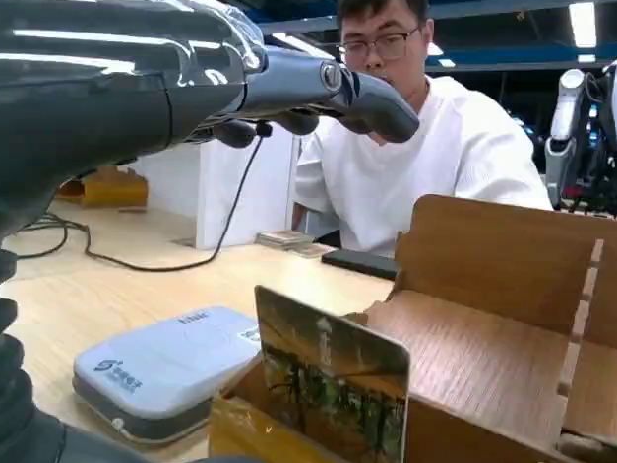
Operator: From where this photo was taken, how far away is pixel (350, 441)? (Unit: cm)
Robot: Approx. 13.4 centimeters.
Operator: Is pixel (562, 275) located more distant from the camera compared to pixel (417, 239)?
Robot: No.
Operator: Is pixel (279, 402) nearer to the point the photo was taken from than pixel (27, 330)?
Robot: Yes.
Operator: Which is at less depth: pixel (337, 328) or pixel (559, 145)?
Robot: Pixel (337, 328).
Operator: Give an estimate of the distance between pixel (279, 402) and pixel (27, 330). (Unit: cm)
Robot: Approx. 25.7 centimeters.
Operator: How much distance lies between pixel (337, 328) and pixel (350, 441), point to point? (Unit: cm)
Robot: Approx. 4.2 centimeters.
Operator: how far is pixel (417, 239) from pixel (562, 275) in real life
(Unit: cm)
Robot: Approx. 7.7 centimeters.
